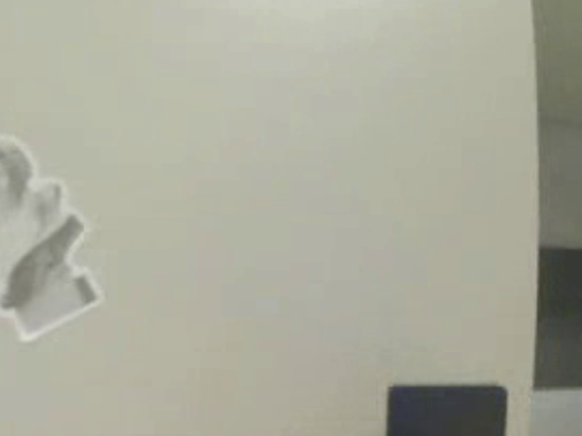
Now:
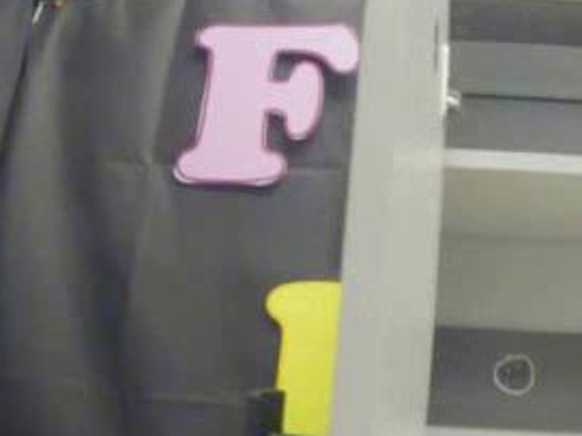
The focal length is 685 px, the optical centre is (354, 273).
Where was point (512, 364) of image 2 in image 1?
hidden
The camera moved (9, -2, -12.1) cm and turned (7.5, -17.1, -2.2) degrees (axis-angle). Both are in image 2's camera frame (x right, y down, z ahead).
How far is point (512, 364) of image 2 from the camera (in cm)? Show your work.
Match in image 1: hidden, so can't triangulate
Depth by eye: about 75.3 cm
